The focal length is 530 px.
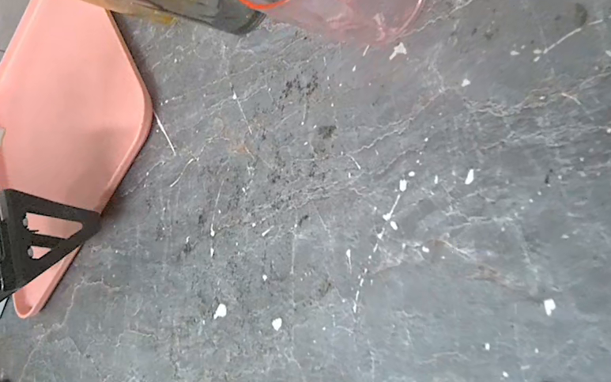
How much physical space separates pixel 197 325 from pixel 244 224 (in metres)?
0.076

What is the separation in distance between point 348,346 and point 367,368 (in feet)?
0.050

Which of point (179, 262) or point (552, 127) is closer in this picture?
point (552, 127)

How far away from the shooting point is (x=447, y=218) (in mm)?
271

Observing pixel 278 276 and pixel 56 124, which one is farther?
pixel 56 124

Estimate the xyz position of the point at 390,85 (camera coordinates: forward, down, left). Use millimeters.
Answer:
(303, -58, -47)

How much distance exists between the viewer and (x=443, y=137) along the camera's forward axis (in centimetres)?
27.9

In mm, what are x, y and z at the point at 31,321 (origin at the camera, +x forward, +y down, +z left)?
(550, 121, 282)

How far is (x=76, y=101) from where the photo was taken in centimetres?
56.5

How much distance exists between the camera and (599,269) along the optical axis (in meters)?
0.230

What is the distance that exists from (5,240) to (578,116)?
1.206 feet

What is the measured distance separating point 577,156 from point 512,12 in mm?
74

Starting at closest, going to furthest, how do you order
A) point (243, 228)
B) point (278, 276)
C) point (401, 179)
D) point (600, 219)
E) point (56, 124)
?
1. point (600, 219)
2. point (401, 179)
3. point (278, 276)
4. point (243, 228)
5. point (56, 124)

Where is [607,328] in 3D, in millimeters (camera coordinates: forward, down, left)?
(226, 48, -117)

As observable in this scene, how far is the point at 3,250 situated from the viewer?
378 millimetres

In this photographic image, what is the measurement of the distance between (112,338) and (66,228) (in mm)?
122

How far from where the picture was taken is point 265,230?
350mm

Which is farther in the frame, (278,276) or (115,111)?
(115,111)

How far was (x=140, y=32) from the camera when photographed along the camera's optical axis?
0.496 m

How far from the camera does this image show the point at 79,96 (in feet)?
1.836

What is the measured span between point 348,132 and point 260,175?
74 mm

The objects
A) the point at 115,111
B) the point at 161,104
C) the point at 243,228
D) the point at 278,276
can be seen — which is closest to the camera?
the point at 278,276

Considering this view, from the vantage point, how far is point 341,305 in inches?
12.00
